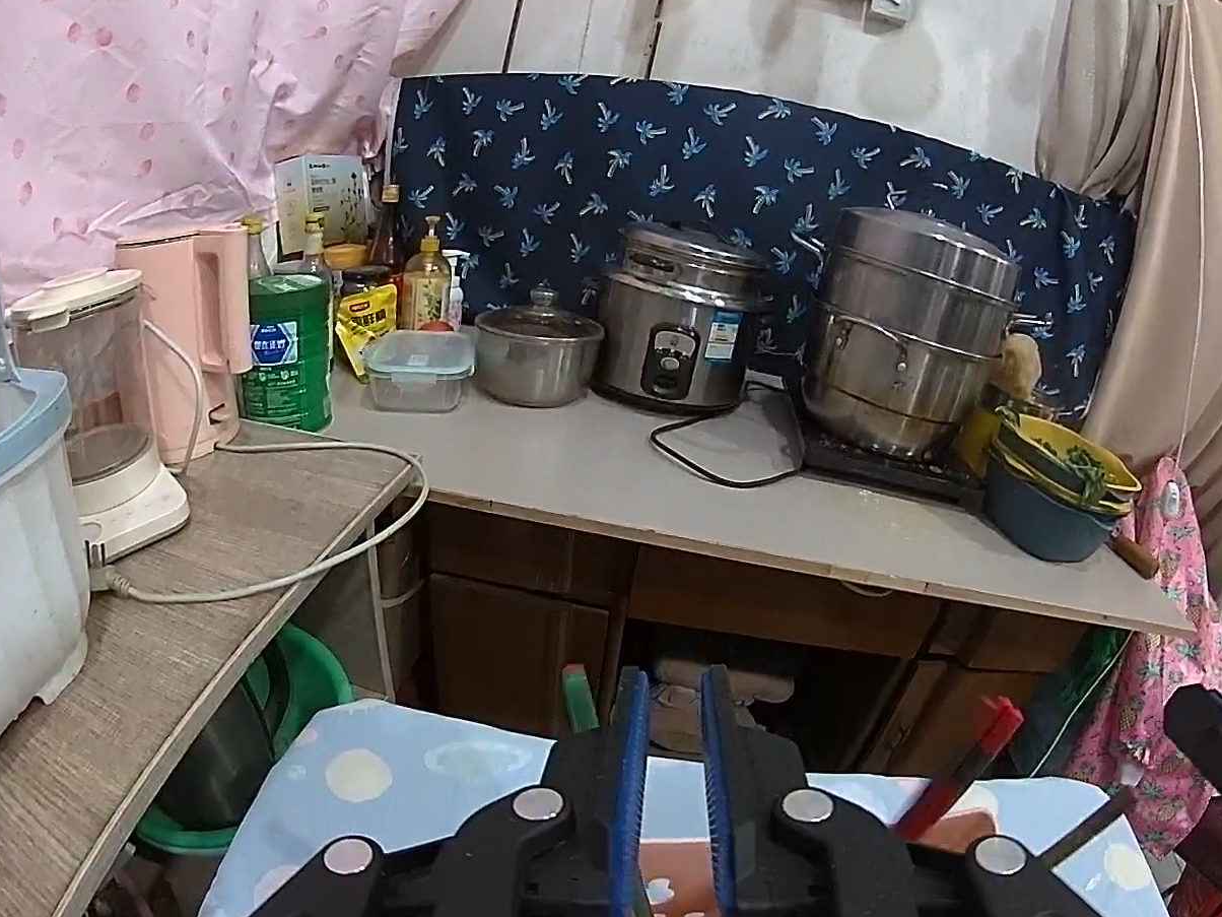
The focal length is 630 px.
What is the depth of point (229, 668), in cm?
32.9
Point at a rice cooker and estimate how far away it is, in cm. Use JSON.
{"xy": [681, 304], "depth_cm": 82.8}
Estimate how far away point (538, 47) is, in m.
0.941
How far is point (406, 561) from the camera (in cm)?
79.8
